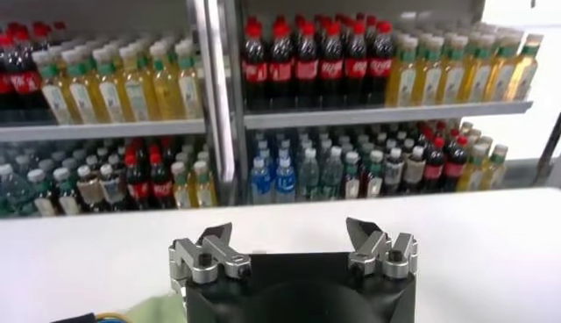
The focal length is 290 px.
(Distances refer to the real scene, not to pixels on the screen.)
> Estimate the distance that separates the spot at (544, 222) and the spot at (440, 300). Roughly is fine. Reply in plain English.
Best guess: 18 centimetres.
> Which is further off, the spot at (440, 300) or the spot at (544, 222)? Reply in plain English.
the spot at (544, 222)
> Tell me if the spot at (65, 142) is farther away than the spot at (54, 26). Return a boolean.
True
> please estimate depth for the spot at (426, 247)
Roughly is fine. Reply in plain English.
Roughly 29 centimetres.
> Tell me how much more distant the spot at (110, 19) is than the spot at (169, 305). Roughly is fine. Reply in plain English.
By about 75 centimetres.
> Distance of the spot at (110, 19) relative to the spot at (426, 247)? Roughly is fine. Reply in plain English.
About 117 centimetres apart.
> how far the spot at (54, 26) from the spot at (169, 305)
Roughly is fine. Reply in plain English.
Best guess: 106 centimetres.
